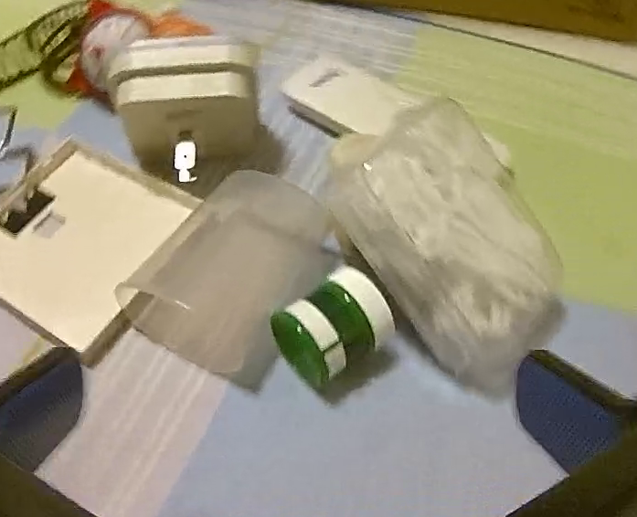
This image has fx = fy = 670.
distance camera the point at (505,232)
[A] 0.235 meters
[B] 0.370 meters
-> A
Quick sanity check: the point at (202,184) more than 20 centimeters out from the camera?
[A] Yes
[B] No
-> A
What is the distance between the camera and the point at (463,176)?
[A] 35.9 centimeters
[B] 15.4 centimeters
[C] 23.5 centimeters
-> C
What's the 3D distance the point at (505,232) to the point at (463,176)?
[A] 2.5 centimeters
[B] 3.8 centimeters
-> A
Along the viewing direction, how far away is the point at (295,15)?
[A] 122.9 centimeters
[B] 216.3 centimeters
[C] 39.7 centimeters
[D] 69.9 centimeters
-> C
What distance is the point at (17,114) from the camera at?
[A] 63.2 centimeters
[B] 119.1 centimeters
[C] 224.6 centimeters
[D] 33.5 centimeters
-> D
